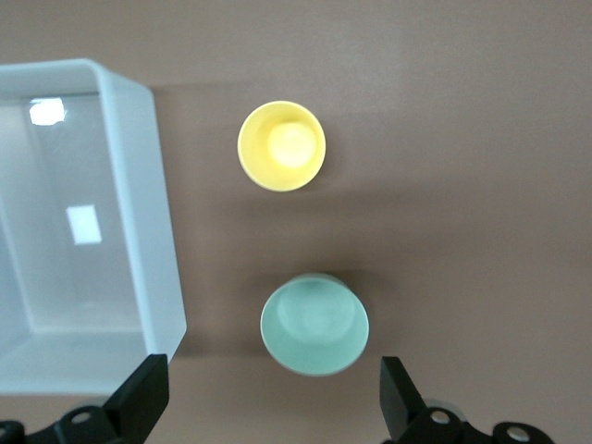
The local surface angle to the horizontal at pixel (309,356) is 77 deg.
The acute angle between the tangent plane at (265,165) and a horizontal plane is 81 deg.
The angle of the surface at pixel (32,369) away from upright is 2 deg.
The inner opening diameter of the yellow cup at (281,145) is 7.1 cm.
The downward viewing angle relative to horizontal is 74 deg.
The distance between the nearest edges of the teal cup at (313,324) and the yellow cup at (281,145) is 10.6 cm.
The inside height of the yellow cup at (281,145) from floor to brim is 7.8 cm.
